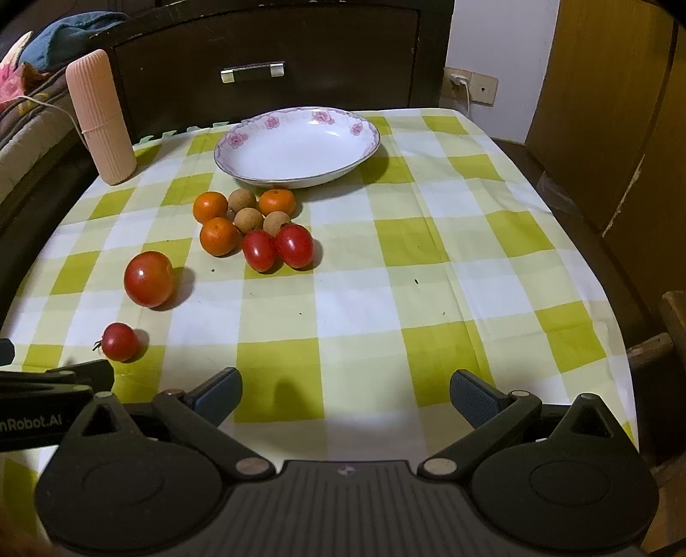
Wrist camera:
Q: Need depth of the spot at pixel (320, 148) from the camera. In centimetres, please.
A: 34.0 centimetres or so.
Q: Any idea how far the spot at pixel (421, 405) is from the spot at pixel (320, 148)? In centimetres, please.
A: Straight line: 29.5 centimetres.
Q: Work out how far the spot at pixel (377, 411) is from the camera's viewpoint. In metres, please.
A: Maybe 0.177 metres.
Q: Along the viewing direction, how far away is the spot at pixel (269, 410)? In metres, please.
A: 0.176 metres.
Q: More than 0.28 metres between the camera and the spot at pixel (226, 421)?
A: No
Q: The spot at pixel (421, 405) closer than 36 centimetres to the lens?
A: Yes
